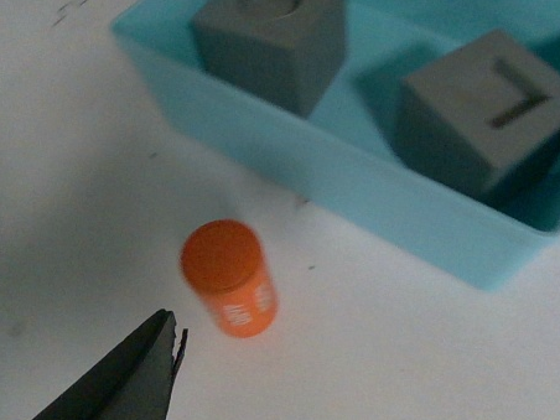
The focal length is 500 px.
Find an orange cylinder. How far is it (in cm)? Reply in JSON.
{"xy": [222, 259], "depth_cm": 27.0}
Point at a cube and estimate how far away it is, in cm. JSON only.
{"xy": [269, 32], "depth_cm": 36.1}
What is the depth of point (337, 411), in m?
0.30
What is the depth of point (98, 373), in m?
0.08
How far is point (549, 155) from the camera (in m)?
0.34
